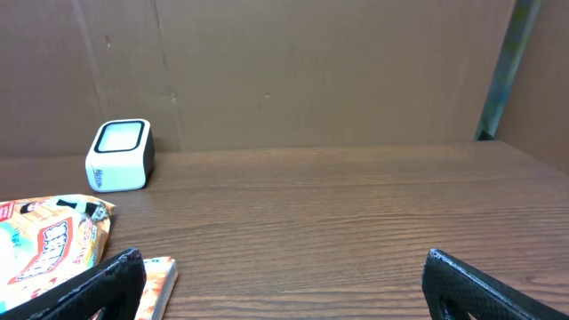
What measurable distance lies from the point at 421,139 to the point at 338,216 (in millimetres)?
354

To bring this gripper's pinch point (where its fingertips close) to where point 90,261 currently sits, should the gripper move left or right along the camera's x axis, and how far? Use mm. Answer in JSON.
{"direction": "left", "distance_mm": 202}

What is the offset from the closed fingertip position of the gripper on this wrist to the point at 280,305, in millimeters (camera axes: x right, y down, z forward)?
(-1, 111, 191)

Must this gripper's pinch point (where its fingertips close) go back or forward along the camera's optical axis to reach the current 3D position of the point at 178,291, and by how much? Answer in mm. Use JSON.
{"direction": "forward", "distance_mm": 208}

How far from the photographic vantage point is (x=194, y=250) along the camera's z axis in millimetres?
356

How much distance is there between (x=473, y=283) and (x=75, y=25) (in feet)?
2.192

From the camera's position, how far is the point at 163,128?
609mm

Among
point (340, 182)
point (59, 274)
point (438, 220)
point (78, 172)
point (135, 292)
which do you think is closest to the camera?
point (135, 292)

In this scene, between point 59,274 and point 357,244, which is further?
point 357,244

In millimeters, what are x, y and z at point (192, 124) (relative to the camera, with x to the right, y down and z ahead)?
(-188, -73, 607)

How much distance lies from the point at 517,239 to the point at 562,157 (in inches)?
11.22

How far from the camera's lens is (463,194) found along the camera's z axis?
1.511ft

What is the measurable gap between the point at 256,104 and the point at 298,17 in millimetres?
182

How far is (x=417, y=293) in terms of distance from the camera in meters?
0.295

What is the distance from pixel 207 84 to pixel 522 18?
0.621 meters

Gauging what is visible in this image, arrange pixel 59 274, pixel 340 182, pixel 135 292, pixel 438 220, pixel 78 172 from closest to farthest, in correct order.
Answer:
pixel 135 292 < pixel 59 274 < pixel 438 220 < pixel 340 182 < pixel 78 172

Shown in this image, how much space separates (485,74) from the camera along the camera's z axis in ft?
1.929

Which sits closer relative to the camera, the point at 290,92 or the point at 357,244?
the point at 357,244

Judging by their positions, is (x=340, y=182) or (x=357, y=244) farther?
(x=340, y=182)

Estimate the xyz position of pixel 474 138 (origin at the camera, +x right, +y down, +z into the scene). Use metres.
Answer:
(0.438, -0.047, 0.652)

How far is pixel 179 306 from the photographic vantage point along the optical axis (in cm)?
28.6

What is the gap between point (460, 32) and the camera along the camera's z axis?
1.804 ft

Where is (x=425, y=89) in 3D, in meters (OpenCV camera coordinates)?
(0.298, -0.145, 0.597)

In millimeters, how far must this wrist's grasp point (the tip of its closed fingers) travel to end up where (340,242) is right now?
290

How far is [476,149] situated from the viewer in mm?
613

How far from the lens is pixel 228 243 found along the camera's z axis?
14.46 inches

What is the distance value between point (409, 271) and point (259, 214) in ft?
0.680
